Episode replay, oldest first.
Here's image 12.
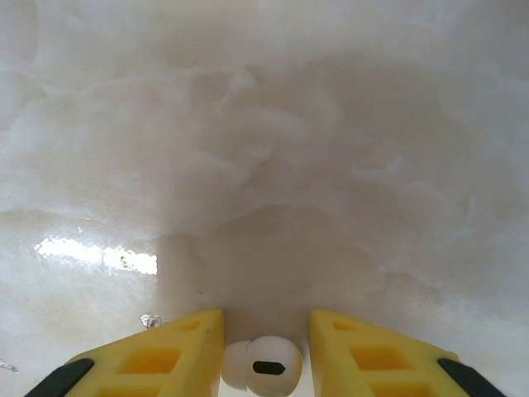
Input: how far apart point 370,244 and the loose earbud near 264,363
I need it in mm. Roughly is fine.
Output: 43 millimeters
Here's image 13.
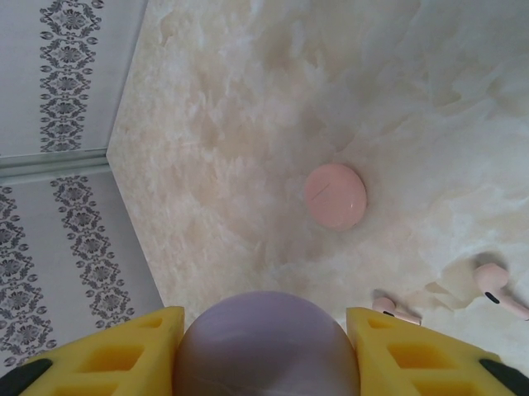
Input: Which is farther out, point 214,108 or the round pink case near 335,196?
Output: point 214,108
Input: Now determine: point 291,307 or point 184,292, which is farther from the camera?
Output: point 184,292
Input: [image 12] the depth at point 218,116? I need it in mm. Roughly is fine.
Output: 76 millimeters
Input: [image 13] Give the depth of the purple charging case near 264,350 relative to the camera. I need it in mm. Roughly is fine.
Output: 74 millimeters
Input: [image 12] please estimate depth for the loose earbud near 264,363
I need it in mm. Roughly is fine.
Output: 87 millimeters
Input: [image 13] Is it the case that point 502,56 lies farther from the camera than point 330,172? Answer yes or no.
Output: no
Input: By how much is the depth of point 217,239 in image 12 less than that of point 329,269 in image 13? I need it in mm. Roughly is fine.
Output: 186 millimeters
